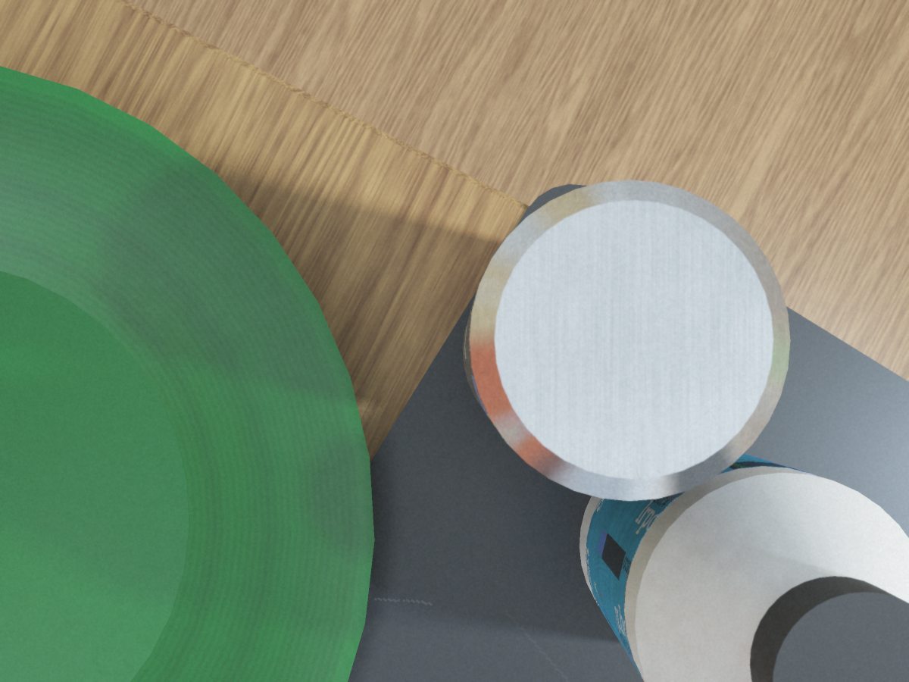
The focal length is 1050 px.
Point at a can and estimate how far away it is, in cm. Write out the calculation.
Position in the image: (628, 340)
Endpoints: (516, 227), (742, 453)
Apparent size = sqrt((742 - 516)^2 + (453 - 227)^2) = 320 px
True size ≈ 5.2 cm
Distance = focal length * true size / apparent size = 1050 * 5.2 / 320 = 17.1 cm
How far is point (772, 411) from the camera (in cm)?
17.3
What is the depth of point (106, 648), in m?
0.299
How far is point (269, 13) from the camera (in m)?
0.921
